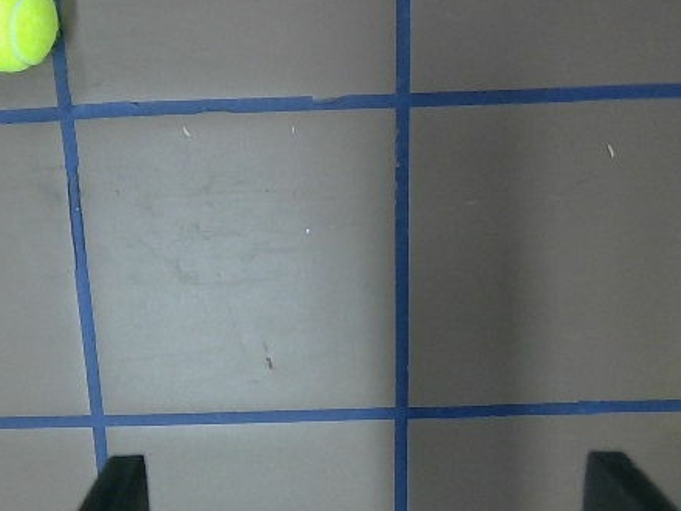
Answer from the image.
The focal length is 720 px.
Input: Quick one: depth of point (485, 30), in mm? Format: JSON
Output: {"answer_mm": 508}
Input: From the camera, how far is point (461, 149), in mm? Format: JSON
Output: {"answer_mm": 524}
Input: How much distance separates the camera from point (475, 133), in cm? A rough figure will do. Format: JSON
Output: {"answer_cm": 52}
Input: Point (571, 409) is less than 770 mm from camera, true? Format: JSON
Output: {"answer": true}
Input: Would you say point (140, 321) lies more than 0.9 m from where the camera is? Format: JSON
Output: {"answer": false}
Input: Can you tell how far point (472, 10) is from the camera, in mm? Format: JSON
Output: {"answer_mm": 506}
